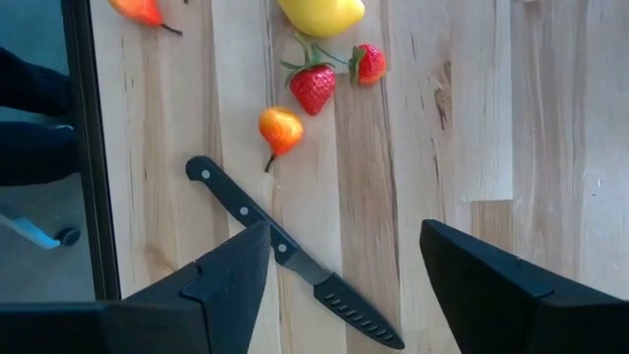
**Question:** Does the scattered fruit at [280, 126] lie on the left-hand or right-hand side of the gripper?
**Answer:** left

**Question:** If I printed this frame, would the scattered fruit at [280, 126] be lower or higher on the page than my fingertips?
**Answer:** higher

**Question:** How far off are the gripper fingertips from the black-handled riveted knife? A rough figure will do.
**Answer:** roughly 149 millimeters

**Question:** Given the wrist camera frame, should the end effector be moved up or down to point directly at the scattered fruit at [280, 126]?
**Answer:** up

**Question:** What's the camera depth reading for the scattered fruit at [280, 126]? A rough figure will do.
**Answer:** roughly 213 millimeters

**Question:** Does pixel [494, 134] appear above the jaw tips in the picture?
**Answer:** yes

